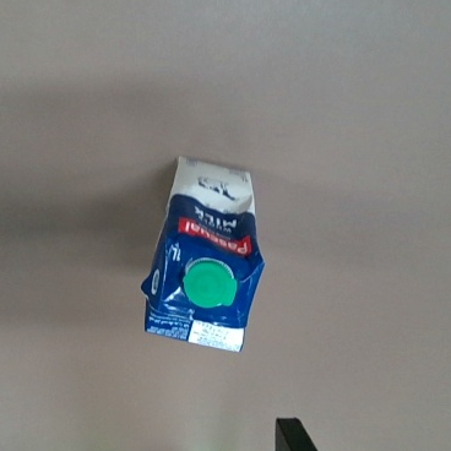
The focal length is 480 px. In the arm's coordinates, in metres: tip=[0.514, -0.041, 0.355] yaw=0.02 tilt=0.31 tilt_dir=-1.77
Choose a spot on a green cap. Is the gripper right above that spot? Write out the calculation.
Green cap: pixel (208, 280)
Going straight down, the gripper lands at: (166, 232)
Error right in the picture ~ 0.030 m
Error up in the picture ~ -0.024 m
Picture right, in the arm's axes = (cos(yaw), sin(yaw)) = (cos(0.02), sin(0.02)) = (1.000, 0.020)
Picture up, in the arm's axes = (-sin(yaw), cos(yaw)) = (-0.020, 1.000)
Move = error right * picture right + error up * picture up = 0.030 * (1.000, 0.020) + (-0.024) * (-0.020, 1.000) = (0.030, -0.023) m
Target = tip + move = (0.514, -0.041) + (0.030, -0.023) = (0.544, -0.064) m
Length of the move = sqrt(0.030**2 + (-0.023)**2) = 0.038 m
Lined up (within 0.02 m)? 0.038 >= 0.02, so no
